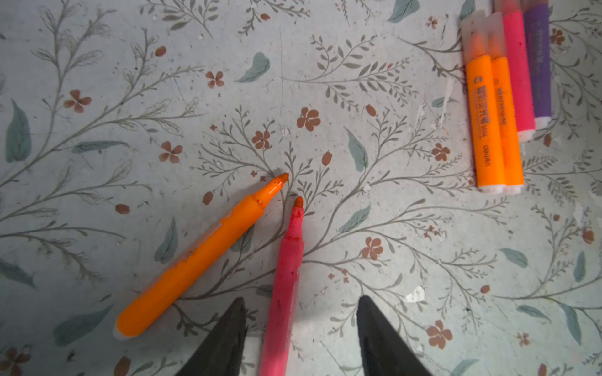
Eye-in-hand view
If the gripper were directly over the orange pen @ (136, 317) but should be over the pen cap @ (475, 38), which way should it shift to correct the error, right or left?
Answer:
right
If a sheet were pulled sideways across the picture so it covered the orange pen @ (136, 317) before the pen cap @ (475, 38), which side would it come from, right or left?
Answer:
left
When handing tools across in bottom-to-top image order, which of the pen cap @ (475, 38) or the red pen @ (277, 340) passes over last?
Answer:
the pen cap
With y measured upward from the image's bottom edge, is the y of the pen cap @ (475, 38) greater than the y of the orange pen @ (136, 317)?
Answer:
yes
